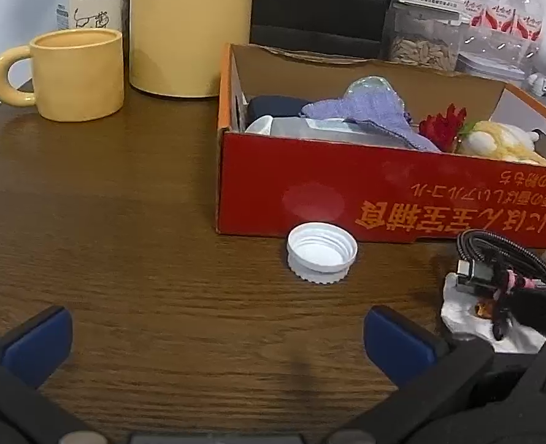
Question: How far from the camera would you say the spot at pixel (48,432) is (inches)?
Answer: around 2.3 inches

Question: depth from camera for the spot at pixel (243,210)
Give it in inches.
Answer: around 10.9 inches

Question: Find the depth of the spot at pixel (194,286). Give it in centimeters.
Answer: around 24.8 centimeters

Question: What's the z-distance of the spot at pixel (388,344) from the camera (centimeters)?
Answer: around 12.5 centimeters

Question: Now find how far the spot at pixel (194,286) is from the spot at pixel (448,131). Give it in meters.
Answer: around 0.246 meters

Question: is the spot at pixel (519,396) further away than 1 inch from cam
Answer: yes

